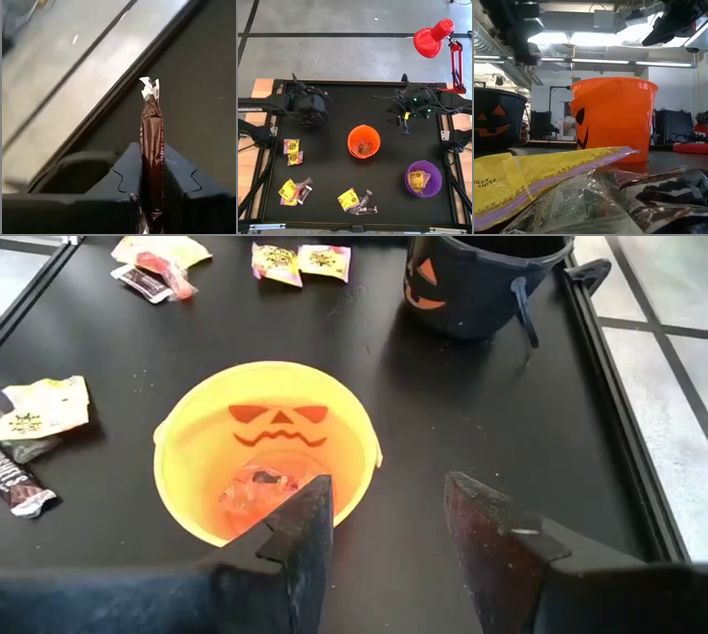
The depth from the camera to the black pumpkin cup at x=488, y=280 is 364 mm.
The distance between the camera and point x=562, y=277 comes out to 551 mm.
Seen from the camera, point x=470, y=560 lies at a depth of 89 mm.
